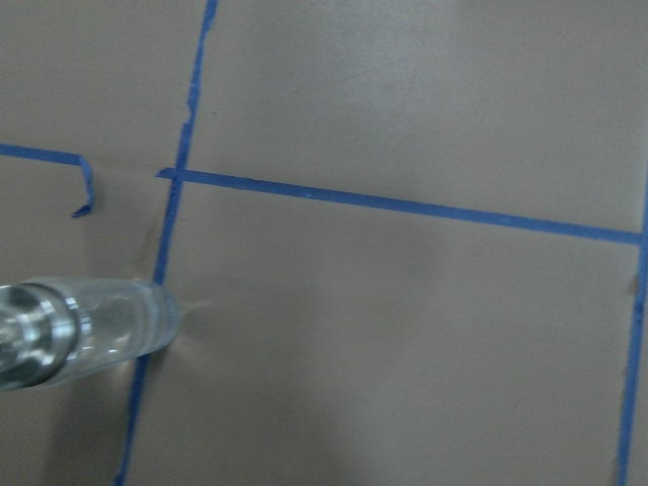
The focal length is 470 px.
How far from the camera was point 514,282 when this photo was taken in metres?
0.39

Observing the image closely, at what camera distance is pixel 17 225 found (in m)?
0.40

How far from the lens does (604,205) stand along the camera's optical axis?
1.282ft

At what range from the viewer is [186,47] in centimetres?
40.5

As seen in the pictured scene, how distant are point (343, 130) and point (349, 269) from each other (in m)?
0.12

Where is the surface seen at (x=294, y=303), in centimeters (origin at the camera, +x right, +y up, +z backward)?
(-2.6, -5.2, -39.1)

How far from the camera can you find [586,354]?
0.38m

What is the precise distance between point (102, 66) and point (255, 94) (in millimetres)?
136

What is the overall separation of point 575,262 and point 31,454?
47.9cm

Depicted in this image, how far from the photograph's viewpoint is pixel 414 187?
0.39 meters

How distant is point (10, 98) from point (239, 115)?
0.660 feet

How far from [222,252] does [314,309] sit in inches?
3.58

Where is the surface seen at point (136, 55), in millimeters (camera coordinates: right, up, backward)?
(-164, 162, -405)

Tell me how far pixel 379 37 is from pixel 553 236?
0.733ft

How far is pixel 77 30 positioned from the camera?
16.05 inches

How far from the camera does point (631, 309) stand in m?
0.39

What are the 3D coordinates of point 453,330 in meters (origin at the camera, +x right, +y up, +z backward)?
(0.106, -0.074, -0.387)

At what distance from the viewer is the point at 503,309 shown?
387mm
